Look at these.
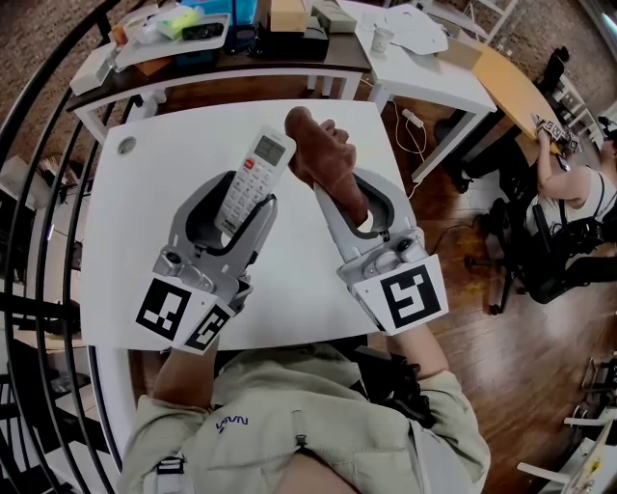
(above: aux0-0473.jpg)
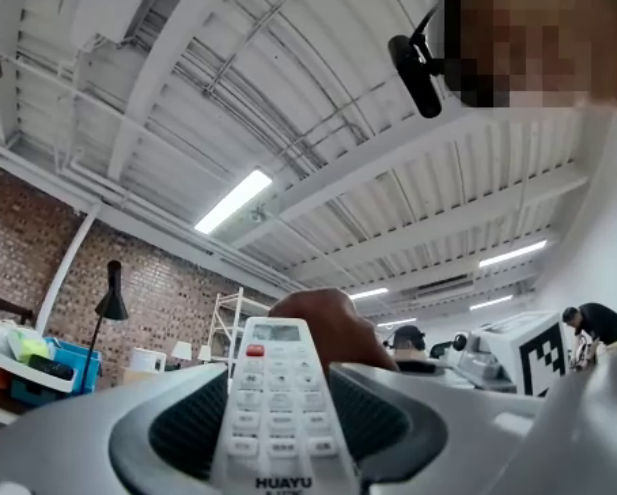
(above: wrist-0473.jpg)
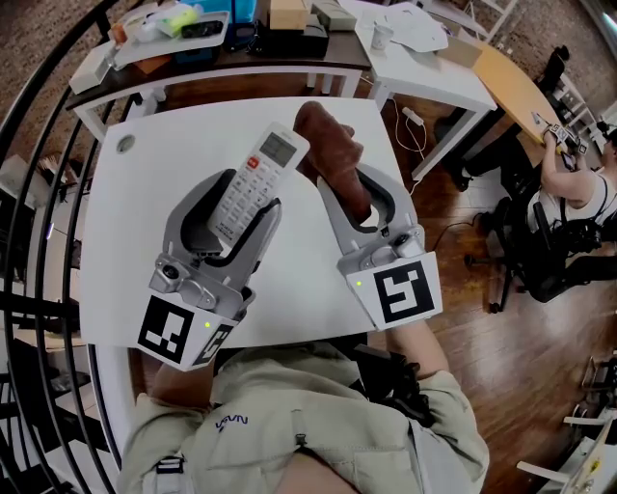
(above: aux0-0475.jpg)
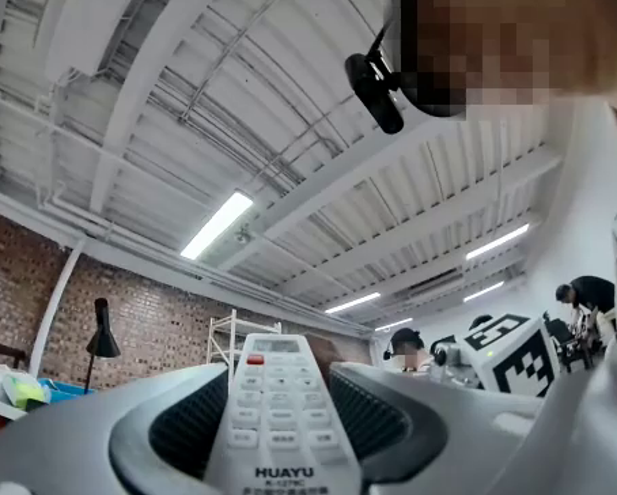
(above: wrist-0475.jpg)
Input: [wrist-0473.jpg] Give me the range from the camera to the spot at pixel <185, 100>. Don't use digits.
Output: one hundred fifty centimetres
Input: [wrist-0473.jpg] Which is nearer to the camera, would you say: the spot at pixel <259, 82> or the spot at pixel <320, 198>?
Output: the spot at pixel <259, 82>
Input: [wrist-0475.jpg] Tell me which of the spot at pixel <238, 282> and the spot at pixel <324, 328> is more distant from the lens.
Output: the spot at pixel <324, 328>
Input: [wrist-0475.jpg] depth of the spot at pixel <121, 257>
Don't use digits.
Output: two hundred twelve centimetres
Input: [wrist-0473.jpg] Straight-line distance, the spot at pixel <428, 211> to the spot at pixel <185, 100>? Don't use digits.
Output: three hundred twenty-one centimetres
